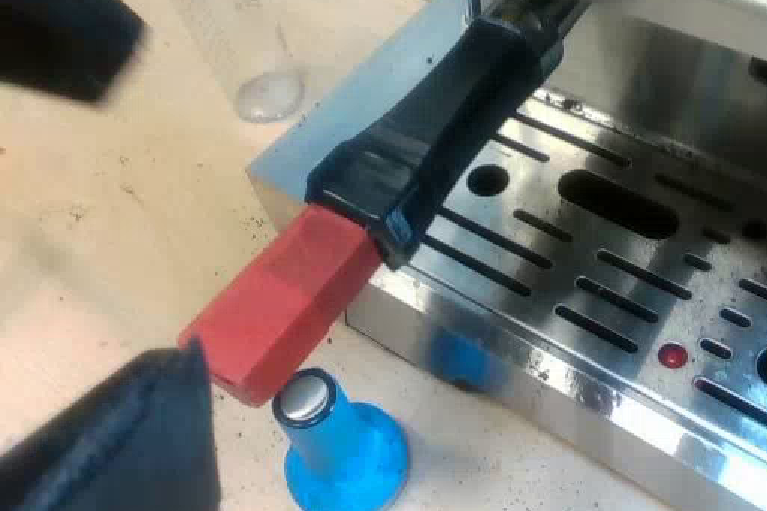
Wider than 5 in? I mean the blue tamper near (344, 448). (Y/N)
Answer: N
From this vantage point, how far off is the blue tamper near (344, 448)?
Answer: ~13.8 in
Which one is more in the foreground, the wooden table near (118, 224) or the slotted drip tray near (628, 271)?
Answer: the slotted drip tray
